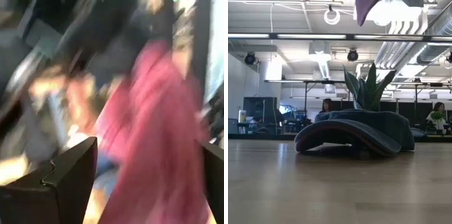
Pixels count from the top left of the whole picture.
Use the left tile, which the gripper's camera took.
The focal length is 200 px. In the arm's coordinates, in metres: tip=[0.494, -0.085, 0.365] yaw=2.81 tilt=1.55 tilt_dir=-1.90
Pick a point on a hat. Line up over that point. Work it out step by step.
Hat: pixel (158, 131)
Going straight down, the gripper lands at: (150, 148)
Offset right in the picture ≈ 0.005 m
Offset up in the picture ≈ -0.010 m (as if seen from straight overhead; perspective puts the point's pixel above the landing spot)
Picture right, in the arm's axes = (cos(yaw), sin(yaw)) = (cos(2.81), sin(2.81)) = (-0.946, 0.326)
Picture up, in the arm's axes = (-sin(yaw), cos(yaw)) = (-0.326, -0.946)
Move = offset right × picture right + offset up × picture up = 0.005 × (-0.946, 0.326) + (-0.010) × (-0.326, -0.946) = (-0.001, 0.011) m
Target = tip + move = (0.494, -0.085) + (-0.001, 0.011) = (0.493, -0.074) m
Length of the move = √((-0.001)² + 0.011²) = 0.011 m
Lined up to begin with (within 0.02 m)? 0.011 < 0.02, so yes
